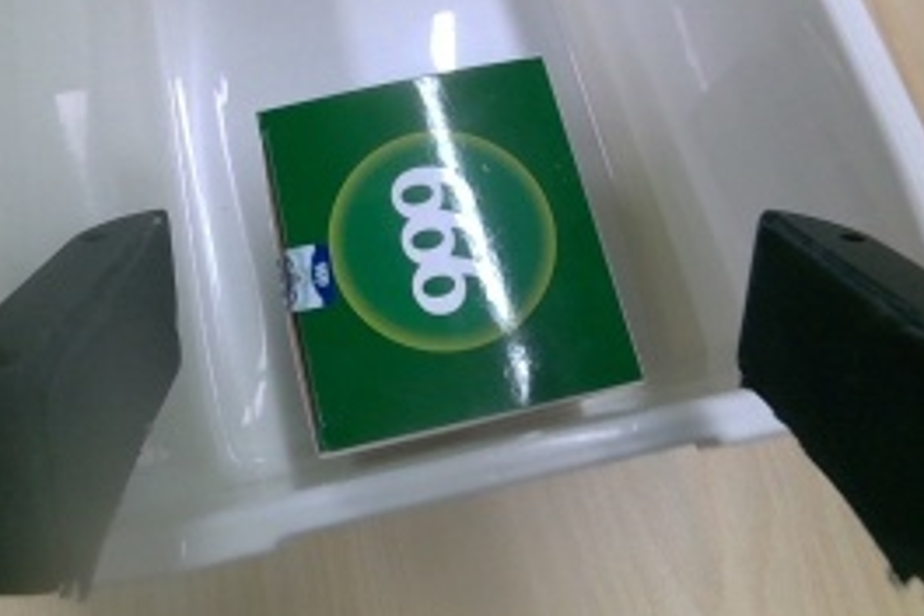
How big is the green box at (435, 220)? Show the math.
Actual size ≈ 8.3 cm
Edge pixels: (404, 83), (481, 417)
Apparent size = √((481 - 404)² + (417 - 83)²) = 343 px
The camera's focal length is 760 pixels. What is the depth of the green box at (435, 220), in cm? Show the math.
Depth = focal length · actual size / apparent size = 760 · 8.3 / 343 = 18.4 cm
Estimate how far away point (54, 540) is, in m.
0.068
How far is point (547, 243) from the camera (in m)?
0.178
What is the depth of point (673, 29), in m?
0.209
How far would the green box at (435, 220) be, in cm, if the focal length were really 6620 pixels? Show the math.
Depth = focal length · actual size / apparent size = 6620 · 8.3 / 343 = 160.2 cm
